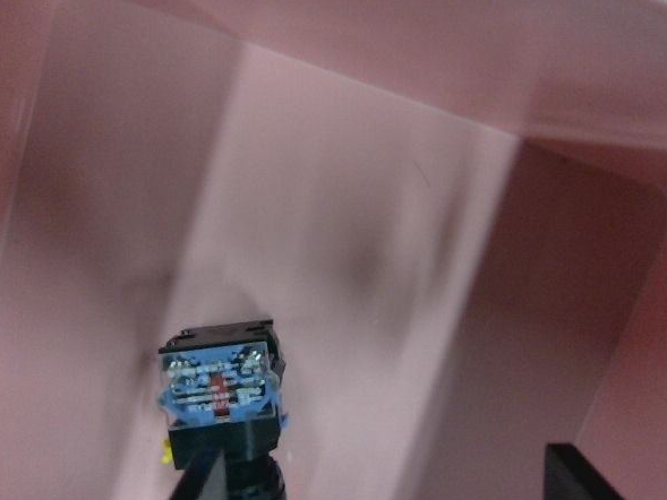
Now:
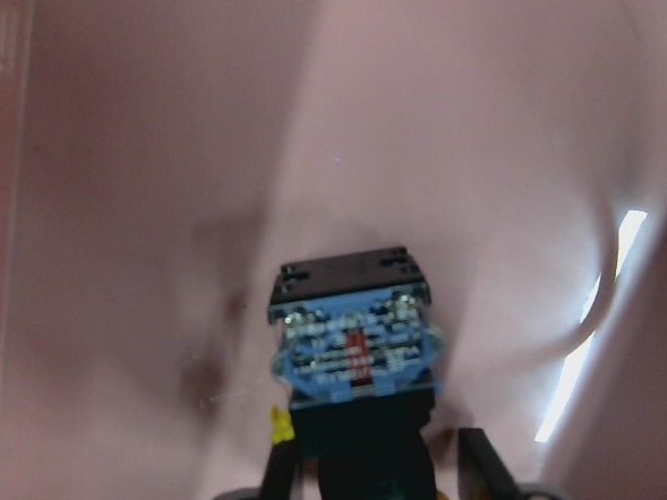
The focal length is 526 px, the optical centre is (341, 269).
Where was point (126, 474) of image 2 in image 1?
[52, 492]
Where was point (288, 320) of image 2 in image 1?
[172, 365]
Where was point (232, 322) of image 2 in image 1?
[144, 371]
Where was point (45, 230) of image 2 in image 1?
[13, 295]
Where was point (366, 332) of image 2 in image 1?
[224, 375]
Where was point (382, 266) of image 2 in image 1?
[246, 331]
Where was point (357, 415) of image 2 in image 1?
[217, 437]
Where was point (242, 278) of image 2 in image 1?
[154, 338]
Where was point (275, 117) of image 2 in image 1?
[183, 225]
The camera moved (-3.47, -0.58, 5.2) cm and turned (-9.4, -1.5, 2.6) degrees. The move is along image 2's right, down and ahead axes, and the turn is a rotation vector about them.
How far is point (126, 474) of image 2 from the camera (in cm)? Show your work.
Match in image 1: (52, 492)
Lens distortion: small
With the camera's turn undone = (52, 492) rotated by (9.4, 1.5, -2.6) degrees = (92, 405)
Disparity in y = 405 − 474 = -69 px
Pixels from centre = 405 − 269 = 136 px
Depth = (focal length × move down − pixels from centre × move ahead) ÷ disparity = (526 × (-0.58) − 136 × 5.2) ÷ (-69) = (-305.08 − 707.2) ÷ (-69) = -1012.28 ÷ (-69) = 14.7 cm
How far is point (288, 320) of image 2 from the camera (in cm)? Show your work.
Match in image 1: (172, 365)
Lens distortion: small
With the camera's turn undone = (172, 365) rotated by (9.4, 1.5, -2.6) degrees = (192, 284)
Disparity in x = 192 − 288 = -96 px
Pixels from centre = 192 − 341 = -149 px
Depth = (focal length × move right − pixels from centre × move ahead) ÷ disparity = (526 × (-3.47) − (-149) × 5.2) ÷ (-96) = (-1825.22 − (-774.8)) ÷ (-96) = -1050.42 ÷ (-96) = 10.9 cm
